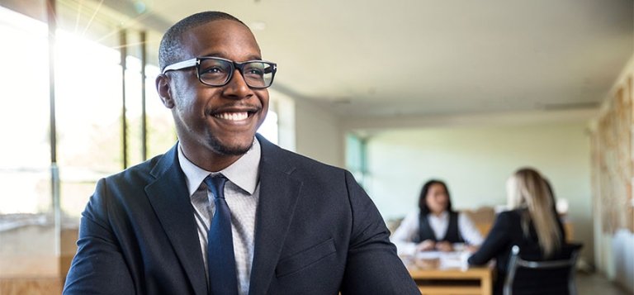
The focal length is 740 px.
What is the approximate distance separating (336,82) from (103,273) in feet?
17.2

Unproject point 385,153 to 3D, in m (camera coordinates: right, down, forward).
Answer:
(1.39, 0.12, 15.01)

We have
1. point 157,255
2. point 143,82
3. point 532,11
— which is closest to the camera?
point 157,255

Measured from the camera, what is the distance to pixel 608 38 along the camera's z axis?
6586mm

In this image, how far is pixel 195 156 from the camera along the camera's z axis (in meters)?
0.98

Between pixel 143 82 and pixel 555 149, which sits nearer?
pixel 143 82

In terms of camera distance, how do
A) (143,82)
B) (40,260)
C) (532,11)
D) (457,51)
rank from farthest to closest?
(457,51) → (532,11) → (40,260) → (143,82)

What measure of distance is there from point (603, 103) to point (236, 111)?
36.1ft

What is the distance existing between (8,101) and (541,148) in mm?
12828

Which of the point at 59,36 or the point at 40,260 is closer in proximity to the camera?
the point at 59,36

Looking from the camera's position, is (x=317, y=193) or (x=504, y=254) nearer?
(x=317, y=193)

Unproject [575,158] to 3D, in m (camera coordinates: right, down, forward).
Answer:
(4.73, 0.20, 13.60)

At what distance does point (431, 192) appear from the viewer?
5.56m

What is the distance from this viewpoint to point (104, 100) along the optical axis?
5.92 ft

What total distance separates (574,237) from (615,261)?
14.3ft

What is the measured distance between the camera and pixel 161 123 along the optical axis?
48.4 inches

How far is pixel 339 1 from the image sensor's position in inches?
181

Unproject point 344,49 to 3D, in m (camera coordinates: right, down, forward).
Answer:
(0.22, -0.78, 5.92)

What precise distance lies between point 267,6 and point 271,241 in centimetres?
109

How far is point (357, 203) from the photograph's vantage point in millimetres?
973

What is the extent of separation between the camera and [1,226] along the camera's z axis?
2.12 meters

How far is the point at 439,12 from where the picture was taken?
17.6 feet

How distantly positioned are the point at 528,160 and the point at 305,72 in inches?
497
